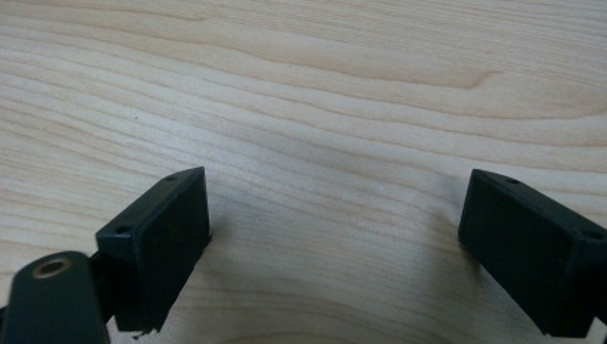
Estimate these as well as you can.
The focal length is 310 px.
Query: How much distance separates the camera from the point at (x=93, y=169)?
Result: It's roughly 112 millimeters from the lens.
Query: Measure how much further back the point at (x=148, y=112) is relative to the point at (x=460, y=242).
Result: Close to 25 millimeters.
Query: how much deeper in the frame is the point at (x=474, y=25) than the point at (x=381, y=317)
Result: Something like 57 millimeters.
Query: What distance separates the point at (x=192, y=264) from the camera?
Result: Roughly 79 millimeters from the viewpoint.
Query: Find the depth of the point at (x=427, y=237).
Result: It's about 100 millimeters away.
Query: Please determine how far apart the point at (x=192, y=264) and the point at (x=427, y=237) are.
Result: Around 71 millimeters.
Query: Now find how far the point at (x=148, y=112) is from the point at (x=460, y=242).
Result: They're about 123 millimeters apart.
